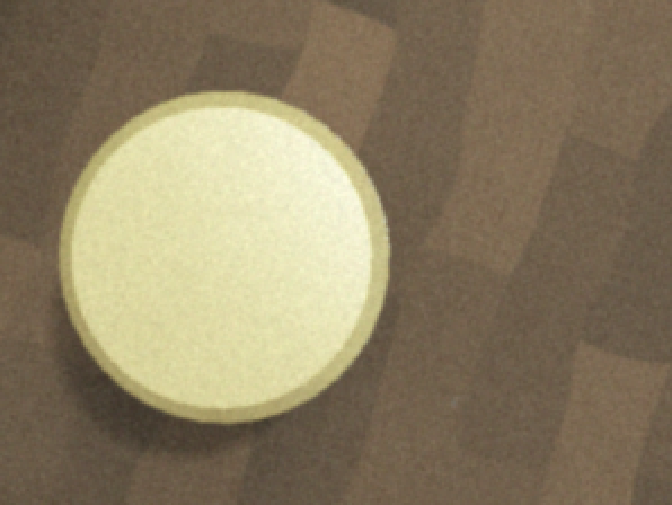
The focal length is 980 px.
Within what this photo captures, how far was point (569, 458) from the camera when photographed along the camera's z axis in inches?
12.75

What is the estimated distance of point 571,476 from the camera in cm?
32.4

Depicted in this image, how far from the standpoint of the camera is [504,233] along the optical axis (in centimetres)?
32.3

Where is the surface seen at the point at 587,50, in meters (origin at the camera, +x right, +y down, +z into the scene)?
(0.082, -0.066, 0.321)

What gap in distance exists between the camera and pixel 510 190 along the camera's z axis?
323 millimetres

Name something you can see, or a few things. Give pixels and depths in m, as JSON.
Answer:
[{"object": "can", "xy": [224, 258], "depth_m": 0.216}]

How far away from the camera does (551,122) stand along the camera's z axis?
0.322 metres

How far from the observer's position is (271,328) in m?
0.216

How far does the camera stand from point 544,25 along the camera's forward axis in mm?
321

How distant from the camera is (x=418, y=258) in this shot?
324mm
